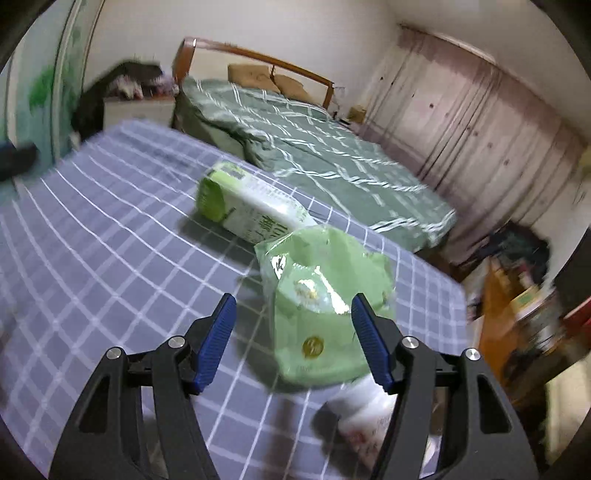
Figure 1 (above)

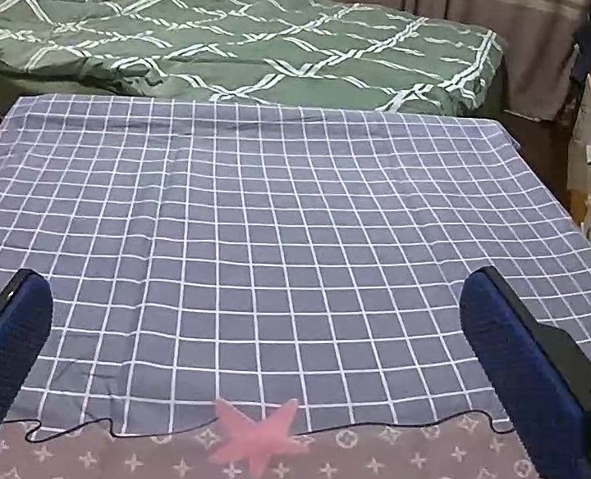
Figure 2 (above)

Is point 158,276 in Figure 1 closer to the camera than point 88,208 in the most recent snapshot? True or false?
true
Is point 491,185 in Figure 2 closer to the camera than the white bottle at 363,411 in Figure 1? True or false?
false
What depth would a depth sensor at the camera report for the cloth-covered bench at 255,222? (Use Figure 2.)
approximately 45.5 cm
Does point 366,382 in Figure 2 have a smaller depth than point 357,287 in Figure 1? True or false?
false
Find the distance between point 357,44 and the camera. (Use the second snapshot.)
approximately 168.2 cm
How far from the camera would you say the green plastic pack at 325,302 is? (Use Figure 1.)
approximately 15.9 cm
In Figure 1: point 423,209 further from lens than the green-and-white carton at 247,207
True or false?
true
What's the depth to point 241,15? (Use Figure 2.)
approximately 193.1 cm
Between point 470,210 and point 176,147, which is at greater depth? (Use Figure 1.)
point 470,210
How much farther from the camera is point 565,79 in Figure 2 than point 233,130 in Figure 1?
169.6 cm
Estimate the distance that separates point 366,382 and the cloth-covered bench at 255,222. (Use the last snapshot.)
approximately 19.2 cm
